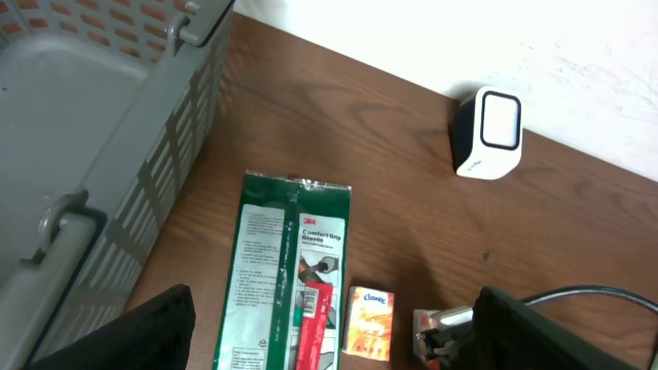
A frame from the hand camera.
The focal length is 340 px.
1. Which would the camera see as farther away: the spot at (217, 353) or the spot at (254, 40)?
The spot at (254, 40)
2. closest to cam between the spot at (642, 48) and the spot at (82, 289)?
The spot at (82, 289)
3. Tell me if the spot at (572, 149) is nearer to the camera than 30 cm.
No
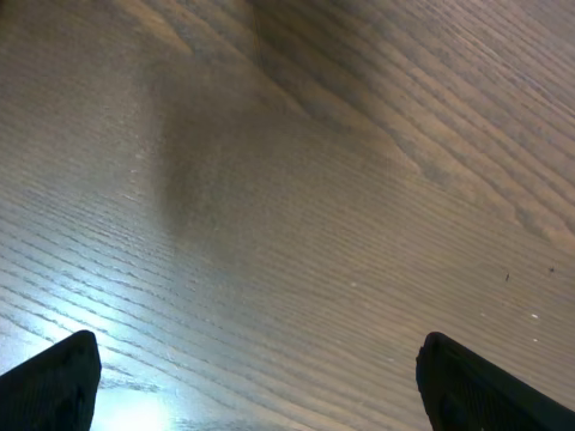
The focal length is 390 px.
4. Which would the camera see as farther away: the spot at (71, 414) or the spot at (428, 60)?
The spot at (428, 60)
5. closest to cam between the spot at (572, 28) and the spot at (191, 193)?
The spot at (191, 193)
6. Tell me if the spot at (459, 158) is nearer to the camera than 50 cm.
Yes
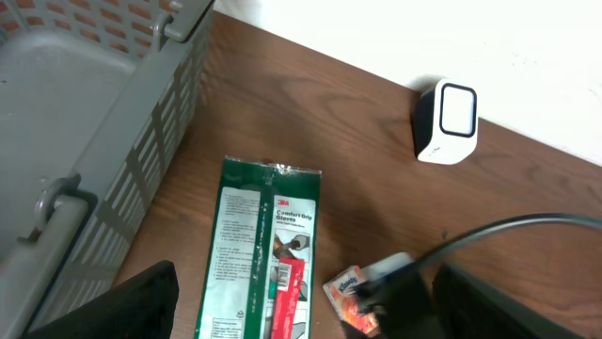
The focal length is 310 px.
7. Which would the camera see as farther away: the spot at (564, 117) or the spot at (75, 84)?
The spot at (564, 117)
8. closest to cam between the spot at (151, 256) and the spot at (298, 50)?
The spot at (151, 256)
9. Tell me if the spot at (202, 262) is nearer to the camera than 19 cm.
No
